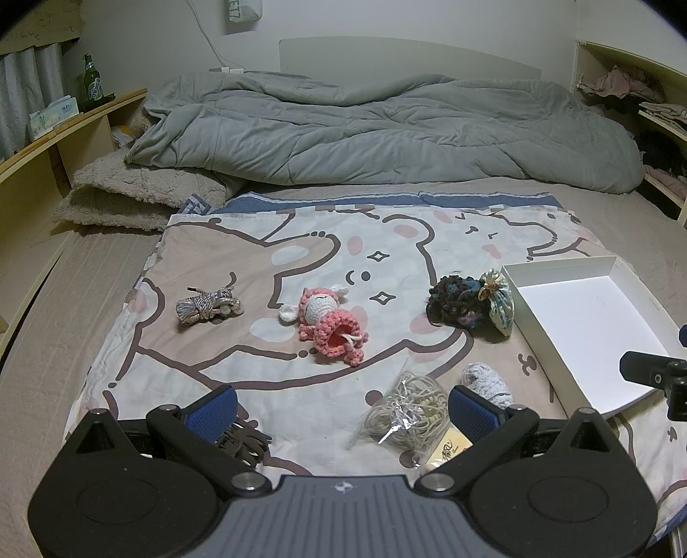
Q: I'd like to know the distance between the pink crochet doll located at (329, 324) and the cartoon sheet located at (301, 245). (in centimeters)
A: 24.8
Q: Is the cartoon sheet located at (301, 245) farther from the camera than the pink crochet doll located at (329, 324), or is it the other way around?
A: cartoon sheet
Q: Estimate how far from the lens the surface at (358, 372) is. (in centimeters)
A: 37.8
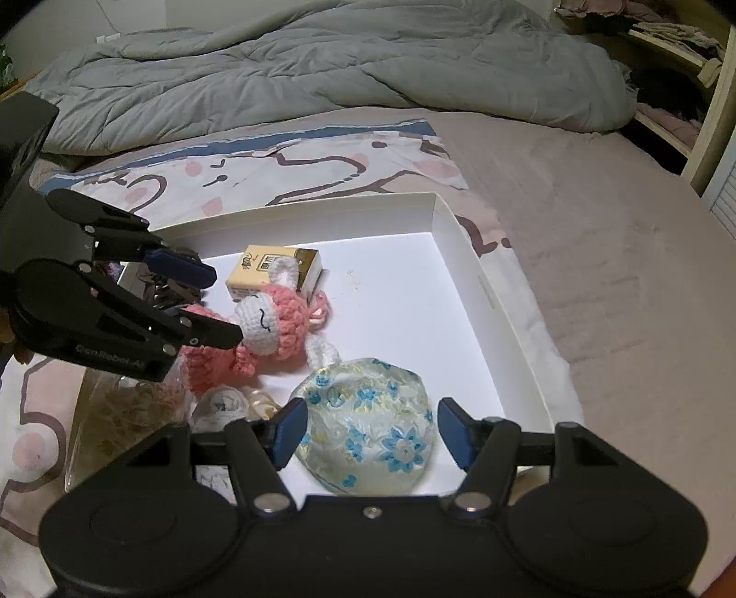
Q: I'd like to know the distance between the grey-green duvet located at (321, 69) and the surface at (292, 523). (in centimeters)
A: 79.5
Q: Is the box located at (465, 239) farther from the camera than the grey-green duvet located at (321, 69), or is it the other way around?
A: grey-green duvet
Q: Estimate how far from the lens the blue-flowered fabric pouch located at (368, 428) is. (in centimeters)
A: 19.9
